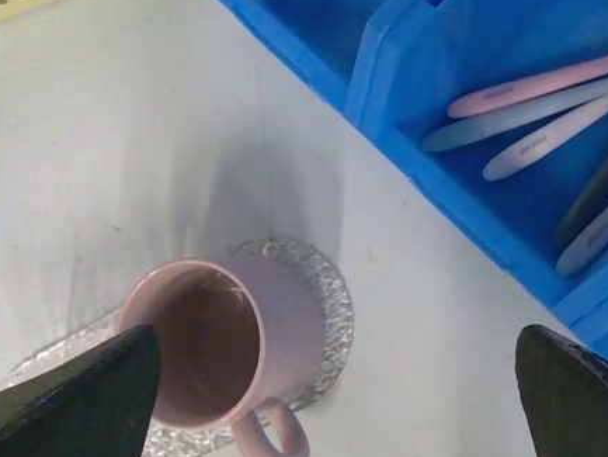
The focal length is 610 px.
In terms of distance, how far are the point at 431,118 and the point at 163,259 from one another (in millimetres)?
207

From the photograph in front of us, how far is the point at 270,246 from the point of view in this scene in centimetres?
40.2

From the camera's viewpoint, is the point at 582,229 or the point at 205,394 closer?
the point at 582,229

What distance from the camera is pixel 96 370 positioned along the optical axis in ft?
0.36

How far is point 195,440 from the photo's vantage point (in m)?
0.40

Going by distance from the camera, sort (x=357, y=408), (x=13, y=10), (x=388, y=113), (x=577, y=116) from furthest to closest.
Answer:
1. (x=13, y=10)
2. (x=357, y=408)
3. (x=577, y=116)
4. (x=388, y=113)

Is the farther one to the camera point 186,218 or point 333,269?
point 186,218

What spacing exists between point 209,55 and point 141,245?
0.14 meters

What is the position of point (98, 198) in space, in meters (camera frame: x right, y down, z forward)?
(-0.149, -0.021, 0.453)

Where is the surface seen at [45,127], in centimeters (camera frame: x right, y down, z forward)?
(-19.6, -7.6, 47.7)

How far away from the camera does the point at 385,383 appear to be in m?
0.37

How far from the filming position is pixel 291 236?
400 mm

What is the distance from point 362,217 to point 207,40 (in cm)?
17.3

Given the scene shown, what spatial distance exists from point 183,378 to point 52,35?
11.53 inches

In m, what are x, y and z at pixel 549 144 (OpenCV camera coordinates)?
(0.142, -0.048, 0.343)

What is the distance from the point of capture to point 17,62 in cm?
49.4

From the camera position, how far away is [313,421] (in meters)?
0.38

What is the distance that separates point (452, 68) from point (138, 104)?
234mm

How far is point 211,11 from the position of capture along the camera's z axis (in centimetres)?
44.2

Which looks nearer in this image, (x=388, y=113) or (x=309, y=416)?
(x=388, y=113)

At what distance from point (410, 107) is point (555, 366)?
231mm

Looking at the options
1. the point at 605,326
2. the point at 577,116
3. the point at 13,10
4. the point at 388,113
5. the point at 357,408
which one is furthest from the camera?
the point at 13,10

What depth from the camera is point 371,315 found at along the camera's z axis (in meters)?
0.38
